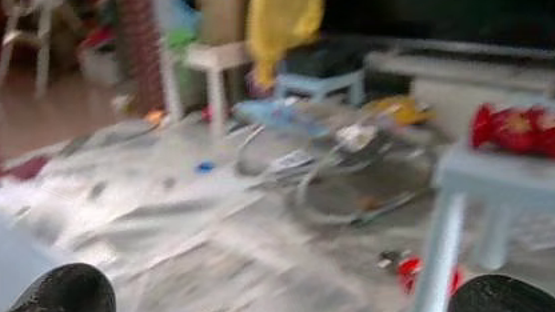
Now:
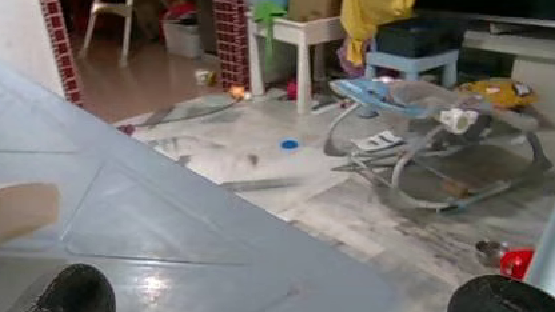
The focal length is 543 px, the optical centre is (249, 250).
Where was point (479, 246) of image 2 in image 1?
[384, 255]
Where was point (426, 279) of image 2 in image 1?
[333, 291]
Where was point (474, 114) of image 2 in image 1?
[374, 130]
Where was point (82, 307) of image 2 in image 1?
on the gripper
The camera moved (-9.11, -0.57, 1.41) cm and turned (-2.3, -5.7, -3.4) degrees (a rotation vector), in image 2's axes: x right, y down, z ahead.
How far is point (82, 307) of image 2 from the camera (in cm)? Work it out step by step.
In image 1: it moves with the camera, so can't triangulate
Estimated depth ≈ 8.5 cm
